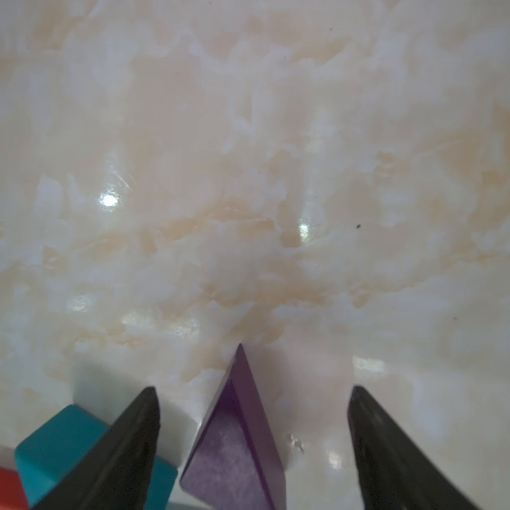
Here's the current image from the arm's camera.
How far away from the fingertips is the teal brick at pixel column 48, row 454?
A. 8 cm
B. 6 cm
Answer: A.
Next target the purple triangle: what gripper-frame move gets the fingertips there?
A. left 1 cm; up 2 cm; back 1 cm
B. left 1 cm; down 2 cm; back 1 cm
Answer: B.
